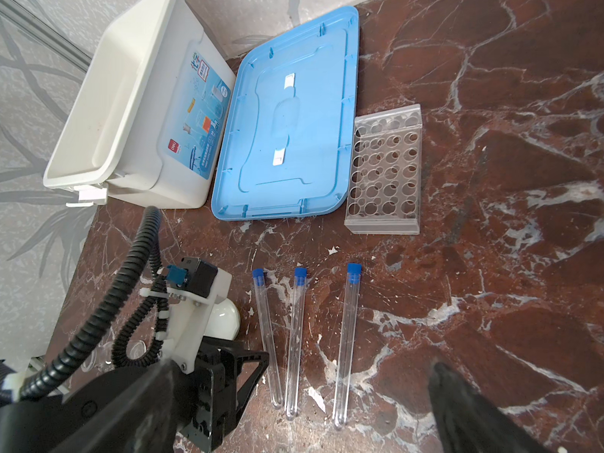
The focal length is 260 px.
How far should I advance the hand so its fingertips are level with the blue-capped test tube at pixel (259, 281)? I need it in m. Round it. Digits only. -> 0.23
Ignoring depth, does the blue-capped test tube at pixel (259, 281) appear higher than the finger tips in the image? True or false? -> True
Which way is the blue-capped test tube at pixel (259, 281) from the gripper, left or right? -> left
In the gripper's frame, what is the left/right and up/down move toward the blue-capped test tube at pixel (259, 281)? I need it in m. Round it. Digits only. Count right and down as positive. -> (-0.05, 0.14)
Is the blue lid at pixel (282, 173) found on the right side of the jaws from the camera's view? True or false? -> False
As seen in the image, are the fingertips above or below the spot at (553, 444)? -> Above
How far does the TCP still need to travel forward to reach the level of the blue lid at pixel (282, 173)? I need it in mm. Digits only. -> 330
